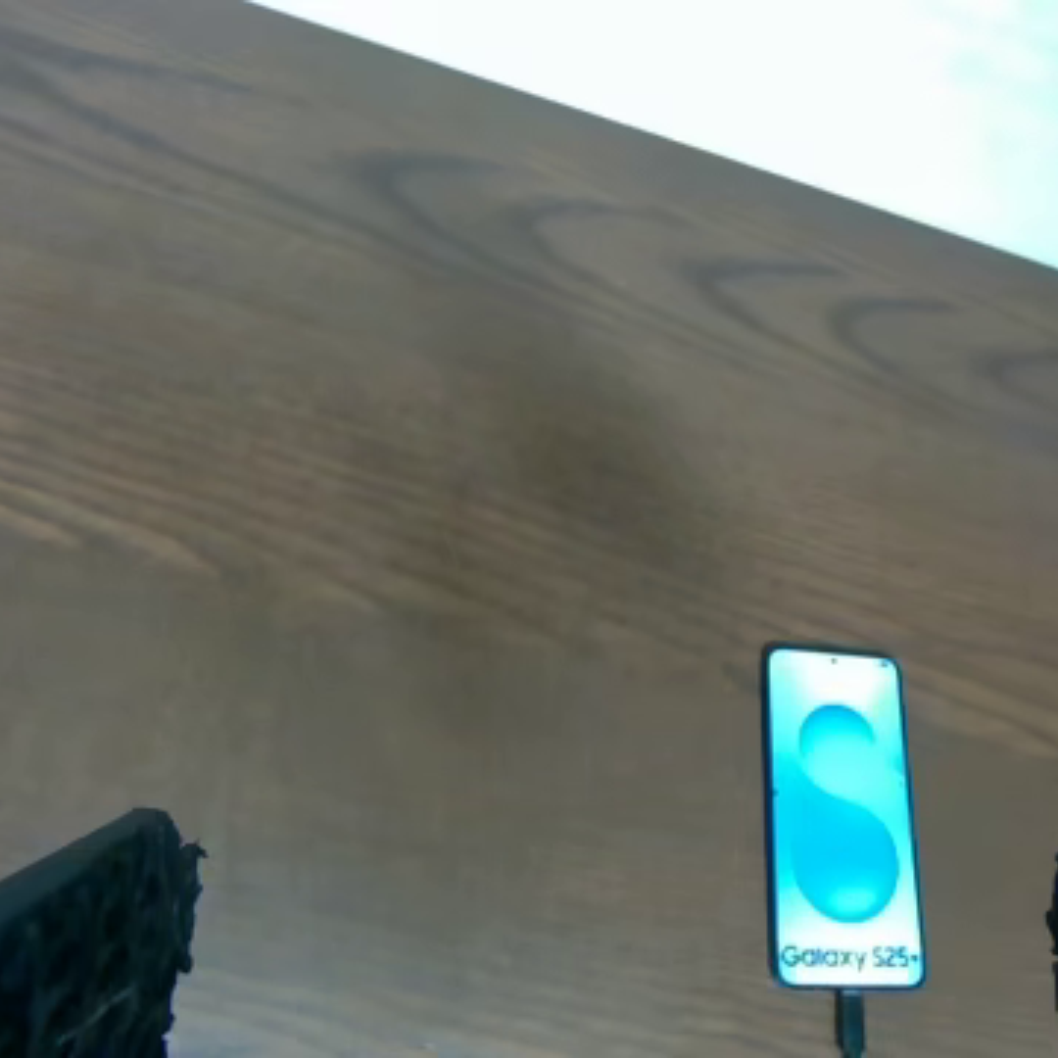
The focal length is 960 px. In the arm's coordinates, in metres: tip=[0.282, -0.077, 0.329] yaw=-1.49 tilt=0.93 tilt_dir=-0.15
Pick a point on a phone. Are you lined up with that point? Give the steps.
Phone: pixel (833, 815)
Going straight down, the gripper lands at: (381, 950)
Error right in the image ~ 0.204 m
Error up in the image ~ 0.065 m
Image right, in the arm's axes = (cos(yaw), sin(yaw)) = (cos(-1.49), sin(-1.49)) = (0.081, -0.997)
Image up, in the arm's axes = (-sin(yaw), cos(yaw)) = (0.997, 0.081)
Move = error right * image right + error up * image up = 0.204 * (0.081, -0.997) + 0.065 * (0.997, 0.081) = (0.081, -0.198) m
Goal = tip + move = (0.282, -0.077) + (0.081, -0.198) = (0.363, -0.275) m
Distance to move = sqrt(0.081**2 + (-0.198)**2) = 0.214 m
Lined up (within 0.02 m)? 0.214 >= 0.02, so no
